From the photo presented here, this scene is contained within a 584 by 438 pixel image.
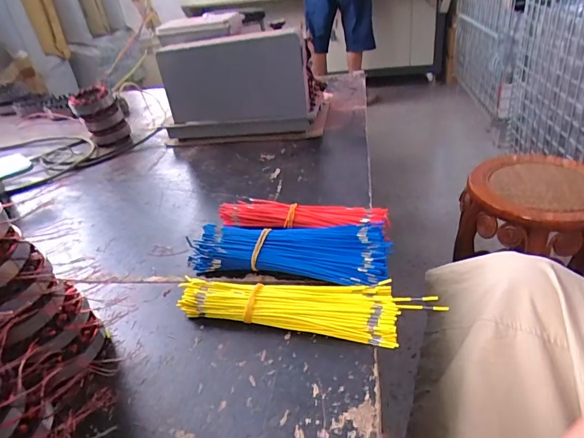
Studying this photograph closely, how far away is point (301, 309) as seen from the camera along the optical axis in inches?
17.15

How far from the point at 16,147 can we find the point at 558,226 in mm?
1225

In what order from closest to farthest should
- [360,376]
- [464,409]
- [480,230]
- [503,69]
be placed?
[360,376], [464,409], [480,230], [503,69]

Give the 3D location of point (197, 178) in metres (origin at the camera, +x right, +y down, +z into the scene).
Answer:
(-0.174, -0.074, 0.768)

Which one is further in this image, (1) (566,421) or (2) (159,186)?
(2) (159,186)

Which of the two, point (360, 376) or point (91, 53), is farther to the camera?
point (91, 53)

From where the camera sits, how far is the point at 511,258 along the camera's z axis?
0.50 metres

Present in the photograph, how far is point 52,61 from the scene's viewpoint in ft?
6.35

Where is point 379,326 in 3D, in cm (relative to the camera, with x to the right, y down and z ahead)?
(8.7, 10.7, 40.8)

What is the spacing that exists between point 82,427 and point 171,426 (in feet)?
0.27

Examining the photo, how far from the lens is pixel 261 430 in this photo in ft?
1.15

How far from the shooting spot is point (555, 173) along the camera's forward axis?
975 mm

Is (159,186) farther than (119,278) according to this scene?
Yes

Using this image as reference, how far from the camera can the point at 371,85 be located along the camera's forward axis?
2.55 meters

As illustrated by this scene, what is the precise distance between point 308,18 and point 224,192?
7.238ft

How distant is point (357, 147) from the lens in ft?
2.60

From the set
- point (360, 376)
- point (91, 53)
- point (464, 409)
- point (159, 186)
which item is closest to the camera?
point (360, 376)

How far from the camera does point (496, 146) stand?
1.87 metres

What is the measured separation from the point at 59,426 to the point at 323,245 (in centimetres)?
31.6

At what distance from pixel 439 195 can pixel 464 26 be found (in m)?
1.32

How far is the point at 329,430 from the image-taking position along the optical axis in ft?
1.12

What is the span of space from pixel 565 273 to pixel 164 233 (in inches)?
20.77

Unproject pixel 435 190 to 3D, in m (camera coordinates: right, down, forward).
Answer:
(0.552, -0.110, 1.568)
